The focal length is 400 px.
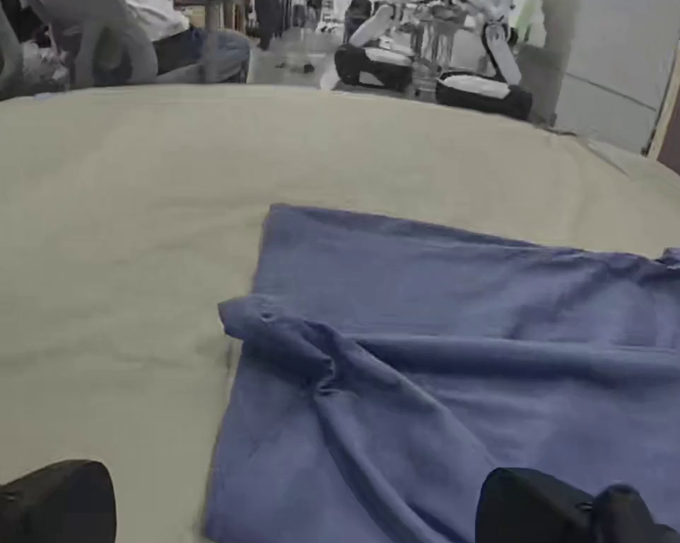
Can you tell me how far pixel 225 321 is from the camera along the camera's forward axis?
0.225m

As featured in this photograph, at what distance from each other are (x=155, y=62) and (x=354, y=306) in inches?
42.01

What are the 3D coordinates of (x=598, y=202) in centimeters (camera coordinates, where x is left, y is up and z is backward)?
(-40.5, 11.0, -54.7)

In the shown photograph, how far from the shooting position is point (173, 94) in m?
0.744

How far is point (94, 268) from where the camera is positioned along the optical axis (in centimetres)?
26.7

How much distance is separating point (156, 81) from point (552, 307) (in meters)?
1.154

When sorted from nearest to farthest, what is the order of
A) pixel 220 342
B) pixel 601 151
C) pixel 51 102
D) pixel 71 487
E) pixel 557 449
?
pixel 71 487 → pixel 557 449 → pixel 220 342 → pixel 51 102 → pixel 601 151

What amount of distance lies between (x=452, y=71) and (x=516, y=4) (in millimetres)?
743

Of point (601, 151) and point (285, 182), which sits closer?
point (285, 182)

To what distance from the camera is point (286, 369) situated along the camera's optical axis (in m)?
0.216

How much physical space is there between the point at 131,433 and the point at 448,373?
0.584 feet

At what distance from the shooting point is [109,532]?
0.239ft

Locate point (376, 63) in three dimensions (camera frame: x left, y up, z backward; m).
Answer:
(-0.353, 1.828, -3.248)

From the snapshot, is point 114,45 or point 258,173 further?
point 114,45

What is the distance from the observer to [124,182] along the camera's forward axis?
389mm

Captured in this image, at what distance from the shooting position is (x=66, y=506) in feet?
0.195

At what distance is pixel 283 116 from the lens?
2.119ft

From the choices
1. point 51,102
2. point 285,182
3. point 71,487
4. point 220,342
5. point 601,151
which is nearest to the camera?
point 71,487

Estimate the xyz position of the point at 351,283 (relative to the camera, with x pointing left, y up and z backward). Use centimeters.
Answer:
(-0.8, -0.9, -28.9)

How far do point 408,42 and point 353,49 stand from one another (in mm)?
632

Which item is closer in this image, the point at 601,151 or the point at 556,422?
the point at 556,422

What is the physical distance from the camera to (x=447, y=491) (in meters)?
0.169

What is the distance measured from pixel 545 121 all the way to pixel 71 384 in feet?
11.472
